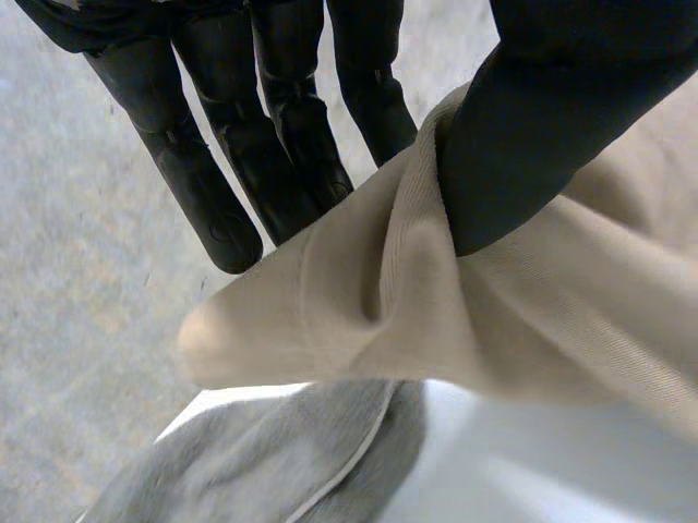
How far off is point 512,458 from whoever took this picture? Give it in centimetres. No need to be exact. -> 22 cm.
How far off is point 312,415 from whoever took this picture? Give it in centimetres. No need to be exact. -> 28 cm.
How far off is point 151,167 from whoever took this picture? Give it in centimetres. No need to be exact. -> 51 cm.
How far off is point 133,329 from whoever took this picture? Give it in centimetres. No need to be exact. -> 52 cm.
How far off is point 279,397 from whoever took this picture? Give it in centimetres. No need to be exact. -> 30 cm.
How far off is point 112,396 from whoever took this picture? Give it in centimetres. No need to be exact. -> 52 cm.
